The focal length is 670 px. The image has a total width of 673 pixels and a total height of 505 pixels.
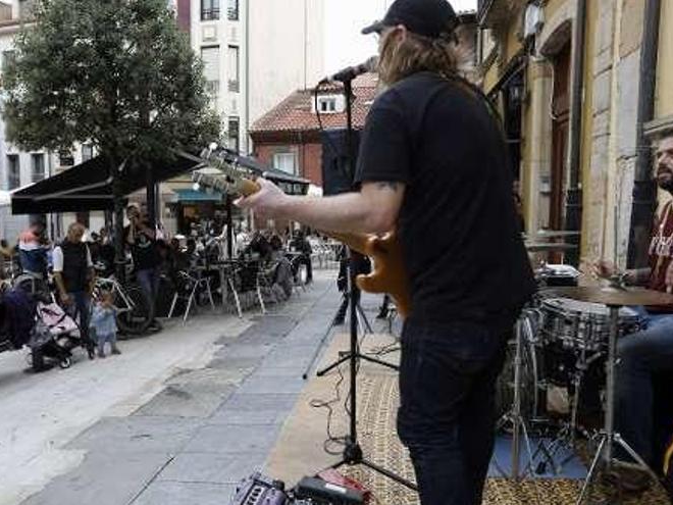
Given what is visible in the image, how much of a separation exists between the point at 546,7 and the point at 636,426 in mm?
5689

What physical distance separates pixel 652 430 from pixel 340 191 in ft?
8.88

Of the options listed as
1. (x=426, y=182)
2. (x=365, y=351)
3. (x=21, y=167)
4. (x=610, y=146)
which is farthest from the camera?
(x=21, y=167)

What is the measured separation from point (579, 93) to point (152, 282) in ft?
19.6

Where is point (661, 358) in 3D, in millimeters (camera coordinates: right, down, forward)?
(1339, 438, 2808)

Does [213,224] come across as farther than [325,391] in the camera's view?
Yes

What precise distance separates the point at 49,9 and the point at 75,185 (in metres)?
2.89

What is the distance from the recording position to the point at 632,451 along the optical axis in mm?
2751

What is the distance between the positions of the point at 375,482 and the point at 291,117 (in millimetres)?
28907

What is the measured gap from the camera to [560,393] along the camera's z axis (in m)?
4.29

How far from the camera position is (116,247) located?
9.17 meters

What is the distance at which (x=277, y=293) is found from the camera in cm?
1144

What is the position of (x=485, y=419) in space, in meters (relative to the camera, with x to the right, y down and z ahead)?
(0.43, 0.49, 1.97)

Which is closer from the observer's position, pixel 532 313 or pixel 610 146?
pixel 532 313

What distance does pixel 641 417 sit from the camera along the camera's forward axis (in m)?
2.86

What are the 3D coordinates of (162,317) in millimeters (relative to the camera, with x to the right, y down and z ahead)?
(-2620, 984, 10030)

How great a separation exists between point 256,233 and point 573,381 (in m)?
10.9

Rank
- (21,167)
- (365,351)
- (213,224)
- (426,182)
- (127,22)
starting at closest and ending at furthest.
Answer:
(426,182) < (365,351) < (127,22) < (213,224) < (21,167)

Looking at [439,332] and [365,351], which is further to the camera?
[365,351]

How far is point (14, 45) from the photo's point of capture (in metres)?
8.66

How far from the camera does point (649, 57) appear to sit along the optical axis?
14.1 ft

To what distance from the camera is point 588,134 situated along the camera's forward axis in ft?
18.8

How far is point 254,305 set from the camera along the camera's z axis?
1091cm
